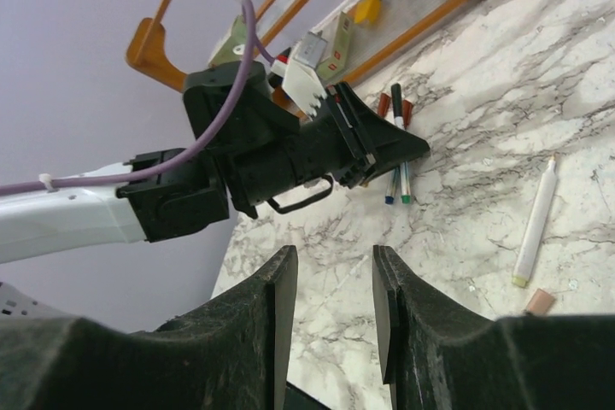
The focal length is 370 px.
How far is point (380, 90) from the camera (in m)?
0.556
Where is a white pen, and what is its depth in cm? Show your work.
Location: (545, 192)
Edge pixels: (518, 285), (555, 155)
Size in pixels = sqrt((555 - 518)**2 + (285 - 155)**2) = 135 px
Real size ~ 11.3 cm
Depth = focal length * real size / size in pixels = 370 * 11.3 / 135 = 31.0 cm
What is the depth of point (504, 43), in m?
0.396
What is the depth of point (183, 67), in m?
0.809
